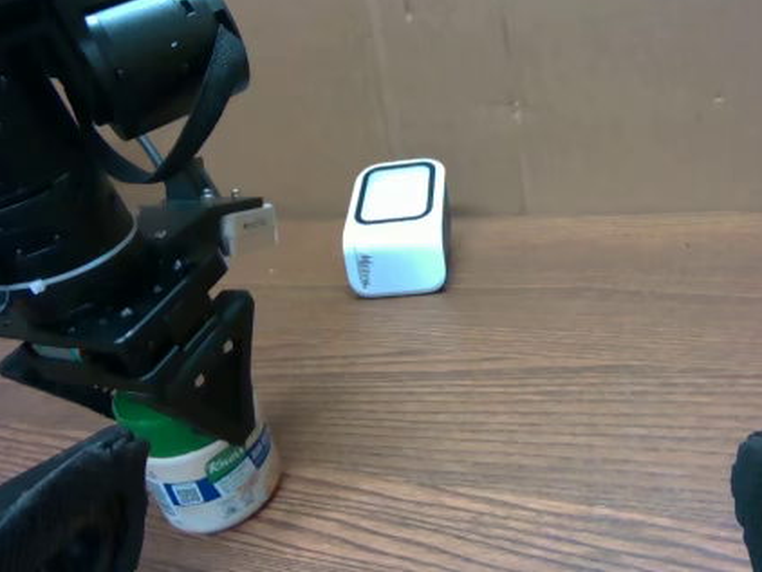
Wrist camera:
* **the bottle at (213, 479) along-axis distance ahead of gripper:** 0.15 m.
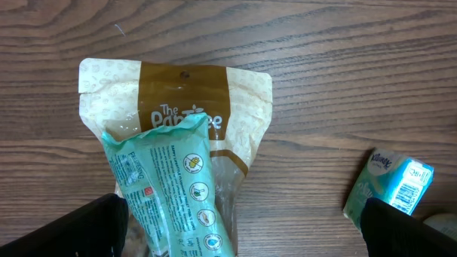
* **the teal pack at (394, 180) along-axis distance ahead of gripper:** 0.08 m.
